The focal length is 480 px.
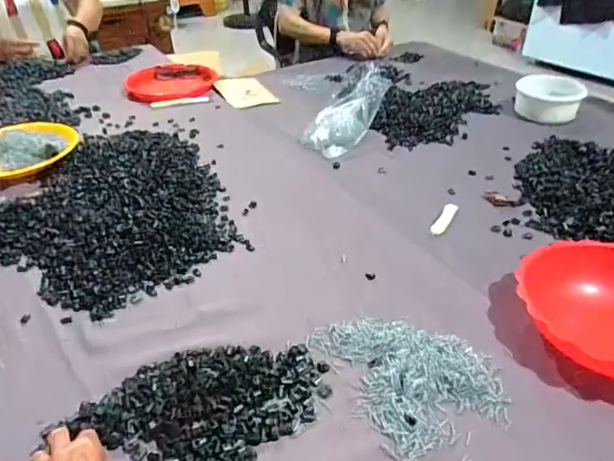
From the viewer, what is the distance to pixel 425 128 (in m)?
1.187

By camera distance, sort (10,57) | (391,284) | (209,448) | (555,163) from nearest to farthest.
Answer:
(209,448)
(391,284)
(555,163)
(10,57)

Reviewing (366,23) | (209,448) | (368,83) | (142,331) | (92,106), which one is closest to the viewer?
(209,448)

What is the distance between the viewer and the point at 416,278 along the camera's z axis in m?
0.751

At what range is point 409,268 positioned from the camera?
77.3 centimetres

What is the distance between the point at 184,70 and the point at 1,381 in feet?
3.505

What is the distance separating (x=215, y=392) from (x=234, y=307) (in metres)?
0.147

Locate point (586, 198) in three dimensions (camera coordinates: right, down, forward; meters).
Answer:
(0.507, -0.058, 0.870)

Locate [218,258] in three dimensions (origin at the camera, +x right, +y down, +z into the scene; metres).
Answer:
(-0.140, 0.044, 0.758)

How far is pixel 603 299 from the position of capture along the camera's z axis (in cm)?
62.6

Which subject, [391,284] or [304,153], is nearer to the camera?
[391,284]

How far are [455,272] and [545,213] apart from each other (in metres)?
0.255

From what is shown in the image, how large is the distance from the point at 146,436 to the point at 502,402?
39.8 cm

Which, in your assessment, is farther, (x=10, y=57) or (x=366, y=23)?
(x=366, y=23)

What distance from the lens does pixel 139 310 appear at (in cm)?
67.2

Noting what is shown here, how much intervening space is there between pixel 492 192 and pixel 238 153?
21.09 inches

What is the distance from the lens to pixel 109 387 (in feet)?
1.869

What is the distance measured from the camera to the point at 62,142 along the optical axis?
3.318ft

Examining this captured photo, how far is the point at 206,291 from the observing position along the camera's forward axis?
69.9 cm

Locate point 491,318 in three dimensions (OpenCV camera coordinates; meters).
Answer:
(0.255, 0.122, 0.664)

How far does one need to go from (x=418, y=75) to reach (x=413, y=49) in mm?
90

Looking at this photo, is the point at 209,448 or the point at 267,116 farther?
the point at 267,116

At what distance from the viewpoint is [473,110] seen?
128.5cm
